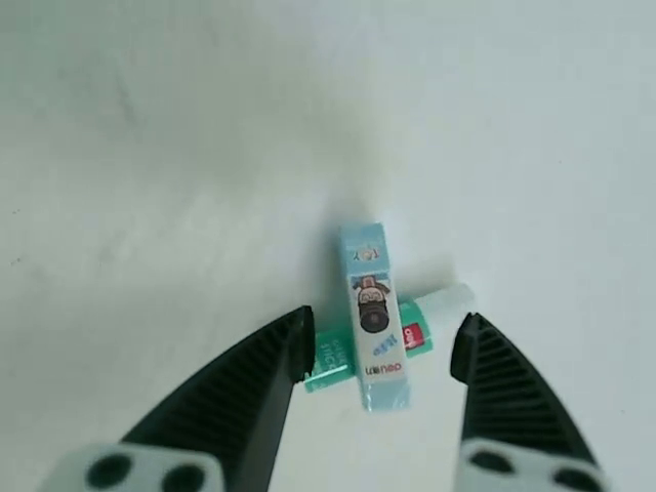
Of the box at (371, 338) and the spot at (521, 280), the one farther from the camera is the spot at (521, 280).
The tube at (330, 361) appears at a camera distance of 171 mm.
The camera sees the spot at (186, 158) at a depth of 165 mm.
